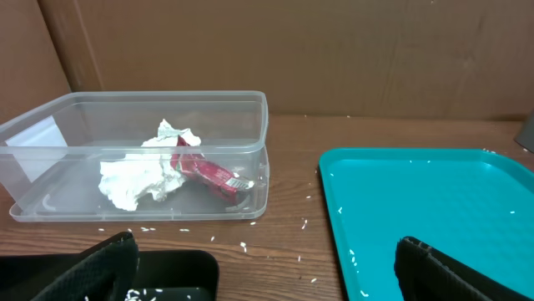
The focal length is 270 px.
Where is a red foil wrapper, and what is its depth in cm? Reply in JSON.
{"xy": [229, 186], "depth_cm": 31.6}
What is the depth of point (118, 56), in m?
0.607
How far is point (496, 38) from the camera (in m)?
0.505
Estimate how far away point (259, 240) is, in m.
0.310
